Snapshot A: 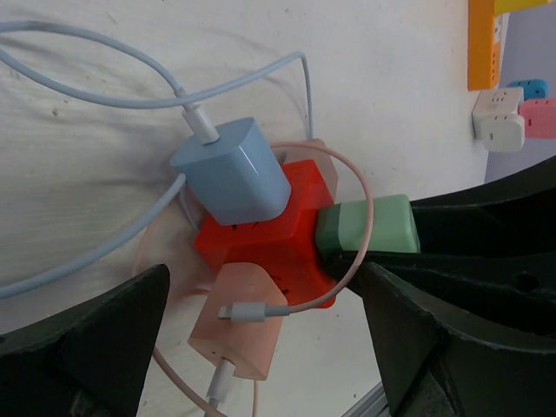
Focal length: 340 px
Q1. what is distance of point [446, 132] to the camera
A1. Approx. 469mm

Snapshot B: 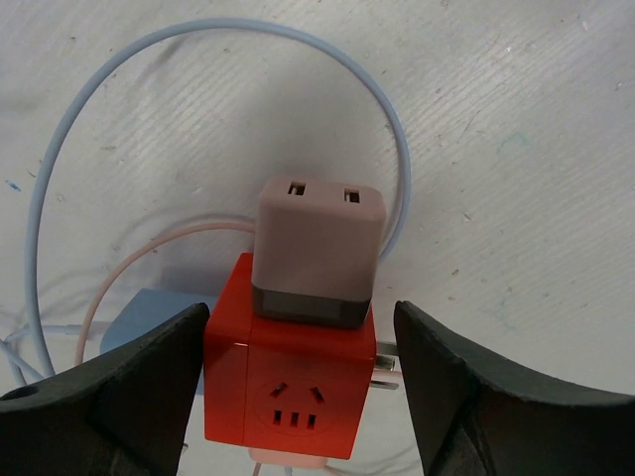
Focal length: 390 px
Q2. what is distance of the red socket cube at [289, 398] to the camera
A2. Approx. 136mm

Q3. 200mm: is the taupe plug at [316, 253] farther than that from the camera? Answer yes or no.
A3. No

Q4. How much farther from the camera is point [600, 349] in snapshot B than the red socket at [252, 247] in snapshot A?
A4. 60mm

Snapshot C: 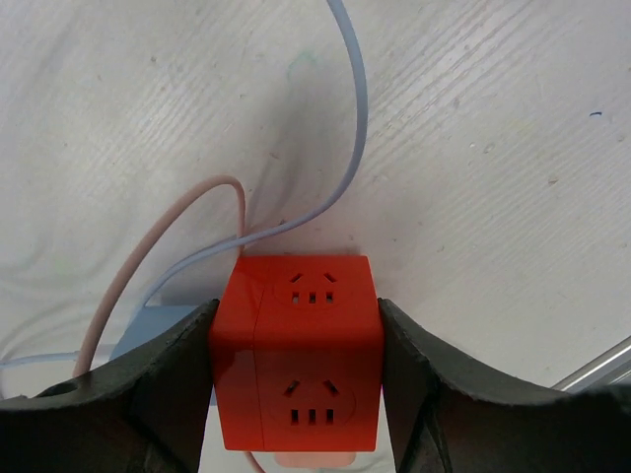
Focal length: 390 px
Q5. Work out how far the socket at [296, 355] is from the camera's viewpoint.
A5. Approx. 123mm

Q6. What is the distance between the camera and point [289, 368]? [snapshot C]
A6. Approx. 125mm

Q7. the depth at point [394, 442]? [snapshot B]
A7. Approx. 246mm

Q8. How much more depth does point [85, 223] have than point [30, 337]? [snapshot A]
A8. Approx. 79mm

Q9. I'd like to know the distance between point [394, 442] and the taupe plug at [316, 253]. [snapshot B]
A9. Approx. 181mm

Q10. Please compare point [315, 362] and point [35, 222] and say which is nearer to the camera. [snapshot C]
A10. Point [315, 362]

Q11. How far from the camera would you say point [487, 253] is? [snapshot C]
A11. Approx. 187mm

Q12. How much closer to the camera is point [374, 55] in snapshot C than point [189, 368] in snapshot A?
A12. 65mm

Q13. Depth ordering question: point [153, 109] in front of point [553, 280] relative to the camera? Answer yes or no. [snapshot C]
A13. Yes

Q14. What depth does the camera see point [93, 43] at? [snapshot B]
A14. Approx. 142mm

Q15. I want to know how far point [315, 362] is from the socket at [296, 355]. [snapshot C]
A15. Approx. 6mm

